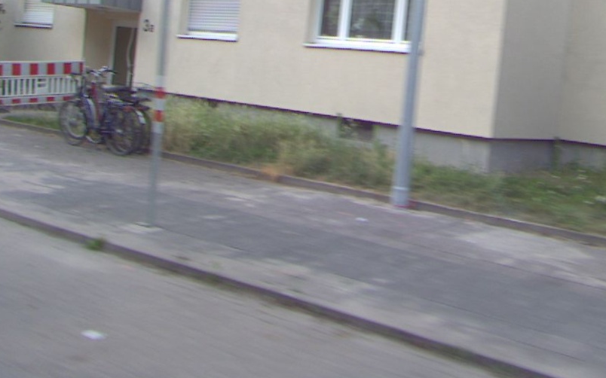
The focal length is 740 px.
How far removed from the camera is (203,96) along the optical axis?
49.5ft

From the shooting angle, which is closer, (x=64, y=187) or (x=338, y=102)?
(x=64, y=187)

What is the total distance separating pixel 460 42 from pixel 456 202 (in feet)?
10.9

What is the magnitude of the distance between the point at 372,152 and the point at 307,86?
2.85 metres

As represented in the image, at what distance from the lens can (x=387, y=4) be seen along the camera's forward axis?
12.7 metres

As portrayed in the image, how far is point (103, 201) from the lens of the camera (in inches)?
311

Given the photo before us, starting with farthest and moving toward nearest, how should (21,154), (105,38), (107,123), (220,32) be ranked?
(105,38)
(220,32)
(107,123)
(21,154)

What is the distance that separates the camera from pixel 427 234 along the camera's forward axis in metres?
7.52

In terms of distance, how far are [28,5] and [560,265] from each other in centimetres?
1686

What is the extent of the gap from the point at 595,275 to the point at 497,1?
5547 millimetres

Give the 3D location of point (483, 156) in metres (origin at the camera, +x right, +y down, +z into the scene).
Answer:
(2.75, -0.46, 11.12)

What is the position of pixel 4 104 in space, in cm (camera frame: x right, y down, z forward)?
(-630, -177, 1645)

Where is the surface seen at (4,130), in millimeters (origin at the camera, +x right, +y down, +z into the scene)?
(-5101, -999, 13399)

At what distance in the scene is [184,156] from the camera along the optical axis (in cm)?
1134

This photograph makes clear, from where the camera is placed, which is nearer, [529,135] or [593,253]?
[593,253]

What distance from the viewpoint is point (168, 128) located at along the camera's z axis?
1178cm

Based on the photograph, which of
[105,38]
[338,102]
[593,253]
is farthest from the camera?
[105,38]

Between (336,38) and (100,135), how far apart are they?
14.1 feet

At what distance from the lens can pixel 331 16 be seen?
13378mm

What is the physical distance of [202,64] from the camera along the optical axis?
15062 millimetres

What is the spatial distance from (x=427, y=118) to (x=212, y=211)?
4.95 m

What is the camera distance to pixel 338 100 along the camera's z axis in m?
12.8

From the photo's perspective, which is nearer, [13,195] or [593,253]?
[593,253]
